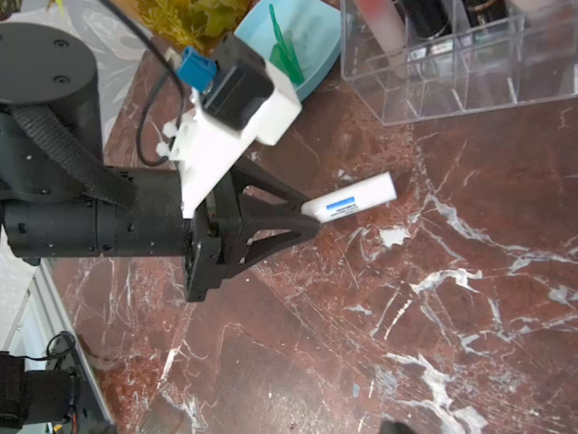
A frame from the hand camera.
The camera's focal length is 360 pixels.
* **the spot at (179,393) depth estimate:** 36.0 centimeters.
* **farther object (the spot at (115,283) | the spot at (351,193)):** The spot at (115,283).
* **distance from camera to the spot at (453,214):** 25.7 centimeters.
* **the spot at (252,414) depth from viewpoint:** 30.4 centimeters.
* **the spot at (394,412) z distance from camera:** 24.4 centimeters.
